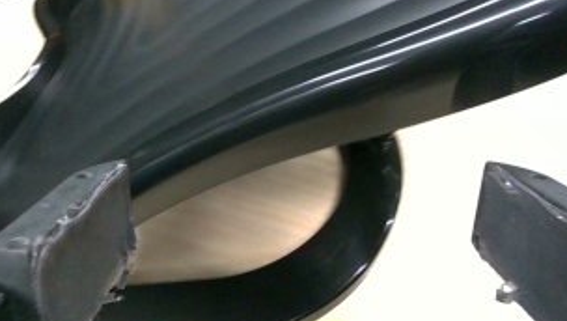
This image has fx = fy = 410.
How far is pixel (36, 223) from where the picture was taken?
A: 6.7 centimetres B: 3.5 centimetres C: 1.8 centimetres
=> A
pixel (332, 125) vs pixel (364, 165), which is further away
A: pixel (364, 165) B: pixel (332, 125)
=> A
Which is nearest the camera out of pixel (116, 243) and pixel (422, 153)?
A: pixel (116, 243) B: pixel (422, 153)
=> A
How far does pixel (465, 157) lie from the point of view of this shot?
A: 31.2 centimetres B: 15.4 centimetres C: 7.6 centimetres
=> A
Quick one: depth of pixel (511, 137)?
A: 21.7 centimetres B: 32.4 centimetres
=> B
